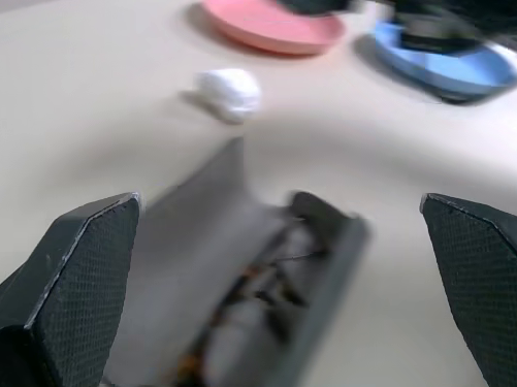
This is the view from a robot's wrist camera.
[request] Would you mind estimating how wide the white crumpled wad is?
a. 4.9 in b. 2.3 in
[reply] b
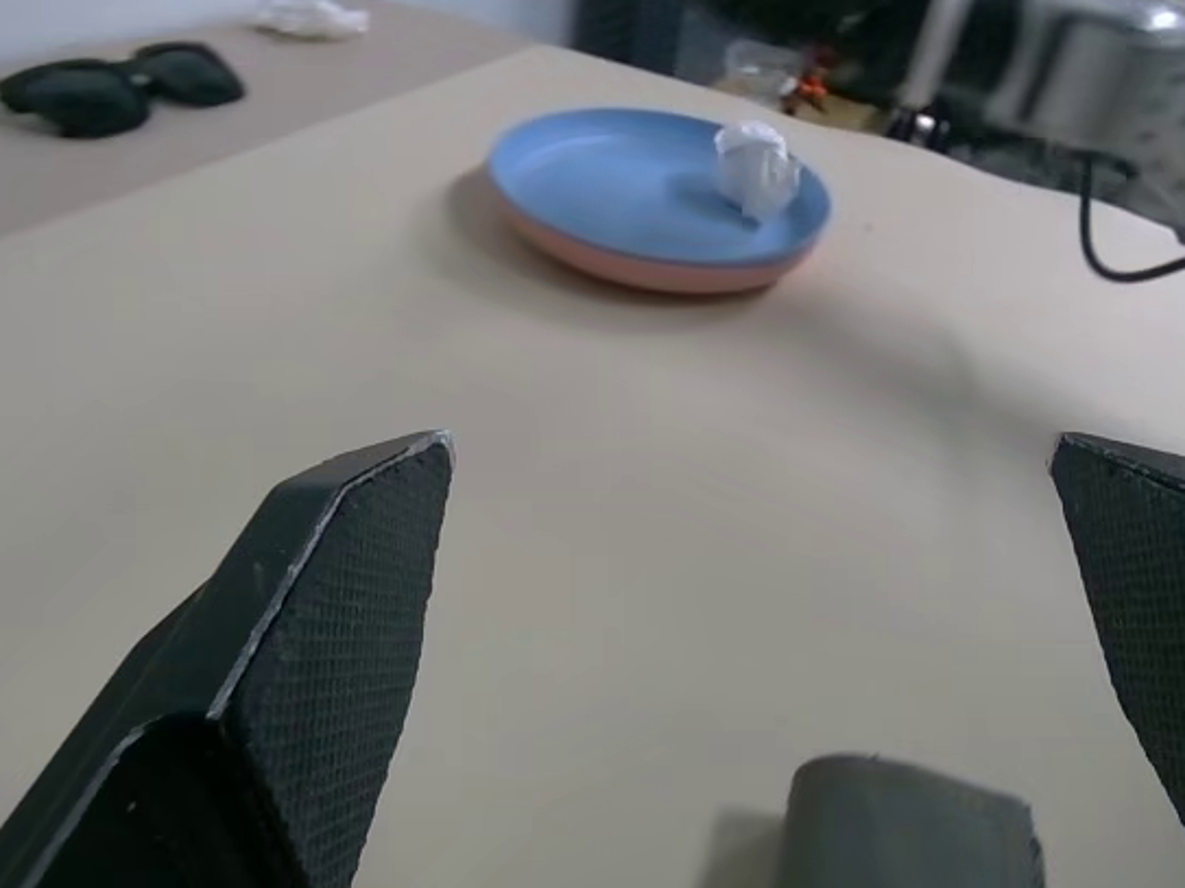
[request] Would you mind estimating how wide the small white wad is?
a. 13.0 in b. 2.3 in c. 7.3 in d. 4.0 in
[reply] b
